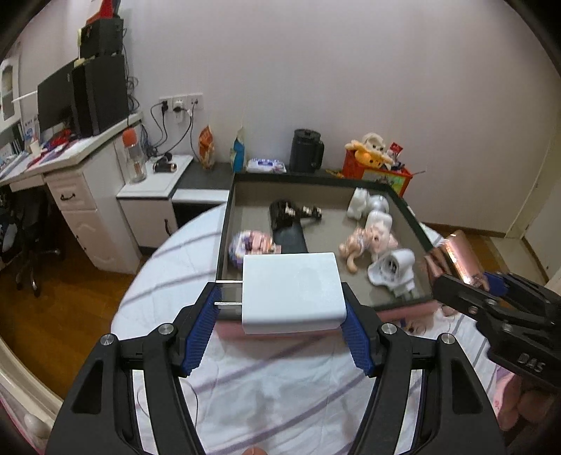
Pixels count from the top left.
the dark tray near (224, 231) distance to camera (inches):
10
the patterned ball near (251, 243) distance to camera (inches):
10
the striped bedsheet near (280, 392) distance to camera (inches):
6
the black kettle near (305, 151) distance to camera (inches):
37
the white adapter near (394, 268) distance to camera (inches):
9
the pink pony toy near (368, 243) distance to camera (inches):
10
